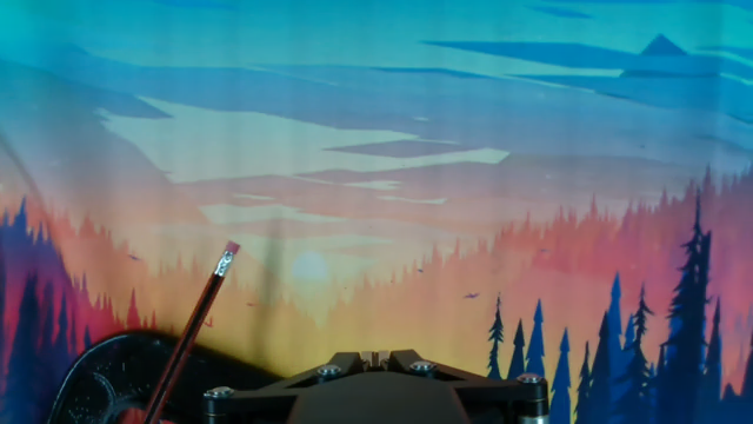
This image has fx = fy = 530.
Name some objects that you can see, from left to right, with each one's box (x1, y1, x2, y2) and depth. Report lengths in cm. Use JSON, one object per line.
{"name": "colorful landscape tapestry", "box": [0, 0, 753, 424], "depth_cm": 31.6}
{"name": "black plastic part", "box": [47, 331, 280, 424], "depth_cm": 31.9}

